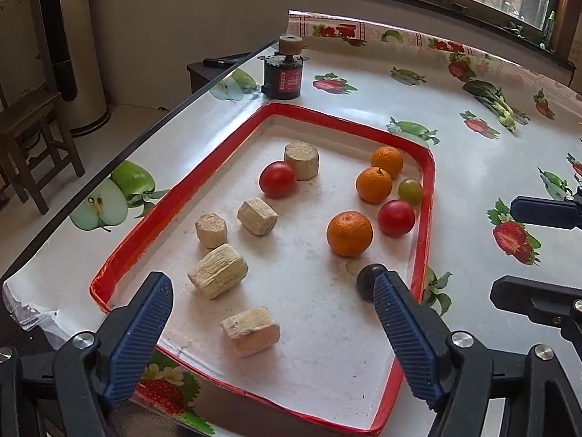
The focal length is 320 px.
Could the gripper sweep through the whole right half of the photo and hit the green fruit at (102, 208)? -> no
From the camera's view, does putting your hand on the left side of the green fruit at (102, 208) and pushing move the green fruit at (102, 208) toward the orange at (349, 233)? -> yes
